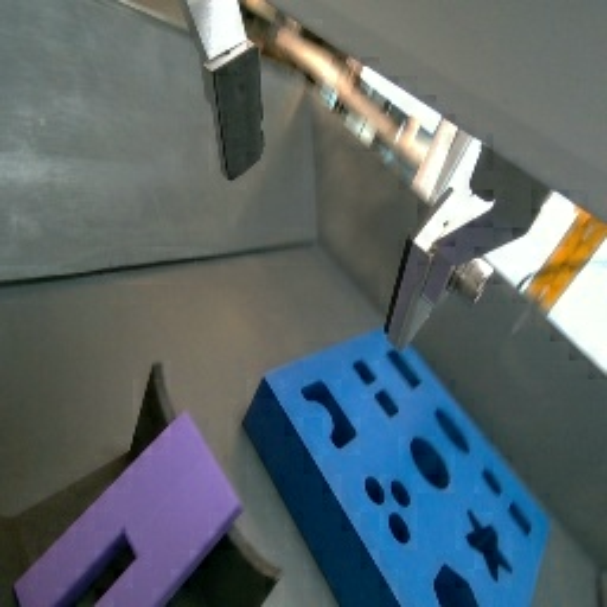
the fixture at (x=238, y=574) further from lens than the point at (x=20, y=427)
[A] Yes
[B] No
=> B
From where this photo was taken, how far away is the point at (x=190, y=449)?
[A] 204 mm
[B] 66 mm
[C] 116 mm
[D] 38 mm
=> A
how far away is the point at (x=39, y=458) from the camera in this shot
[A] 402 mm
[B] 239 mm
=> B
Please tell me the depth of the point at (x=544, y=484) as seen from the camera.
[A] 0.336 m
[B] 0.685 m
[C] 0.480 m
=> C
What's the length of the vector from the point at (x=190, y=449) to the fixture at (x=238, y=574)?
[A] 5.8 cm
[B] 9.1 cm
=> A
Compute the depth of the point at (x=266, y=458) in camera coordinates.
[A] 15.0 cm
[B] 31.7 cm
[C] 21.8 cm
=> B
